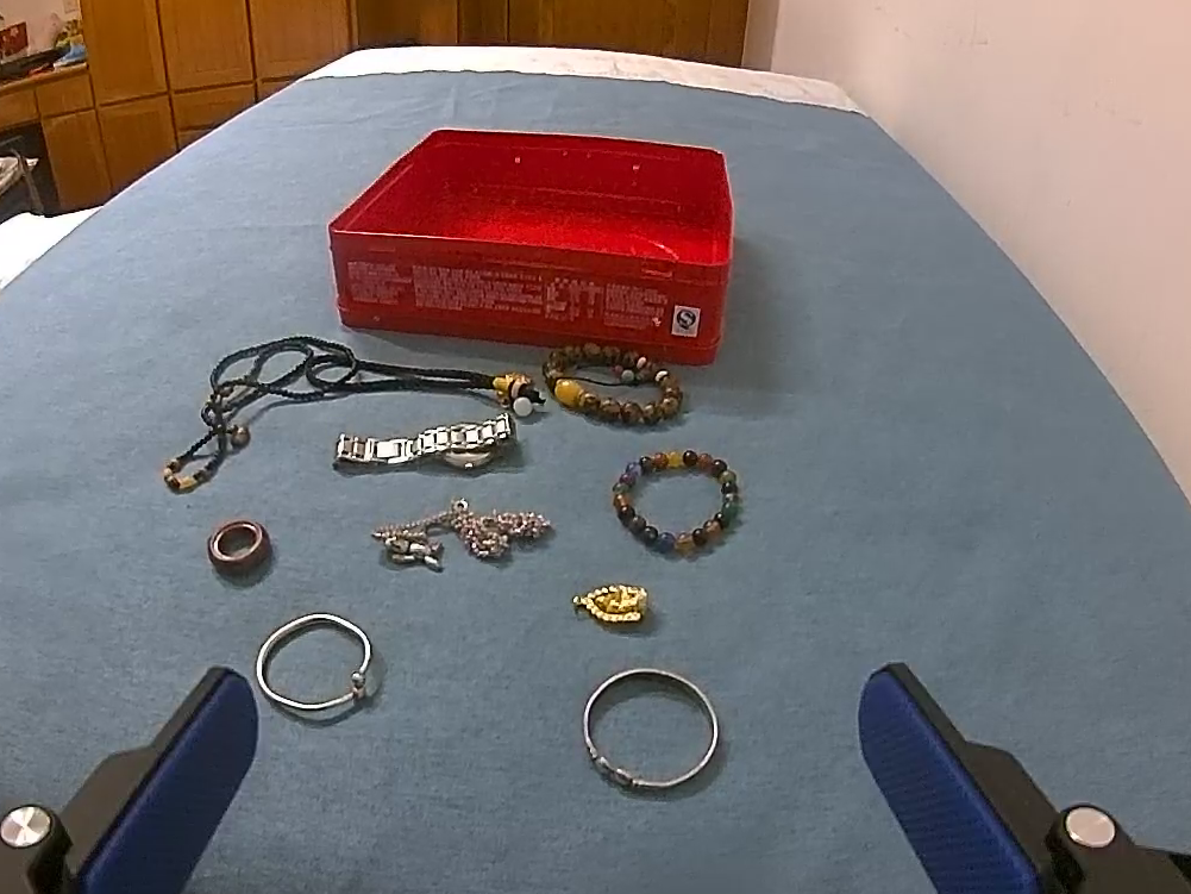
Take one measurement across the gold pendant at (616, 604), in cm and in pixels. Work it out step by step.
Real size ≈ 3.0 cm
Opposite edges: (574, 604), (646, 604)
Size in pixels = 646 - 574 = 72 px
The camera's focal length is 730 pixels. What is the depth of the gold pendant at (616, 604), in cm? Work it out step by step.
Depth = focal length * real size / size in pixels = 730 * 3.0 / 72 = 30.4 cm
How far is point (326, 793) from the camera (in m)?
0.234
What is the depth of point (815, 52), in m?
1.498
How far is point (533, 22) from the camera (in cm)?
245.2
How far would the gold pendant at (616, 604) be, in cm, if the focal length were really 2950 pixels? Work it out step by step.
Depth = focal length * real size / size in pixels = 2950 * 3.0 / 72 = 122.9 cm
